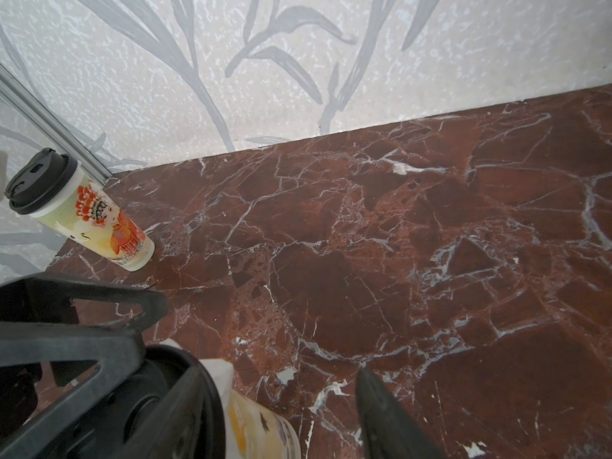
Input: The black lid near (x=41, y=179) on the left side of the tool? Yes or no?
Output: yes
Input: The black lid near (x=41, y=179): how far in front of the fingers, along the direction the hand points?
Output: Roughly 229 mm ahead of the tips.
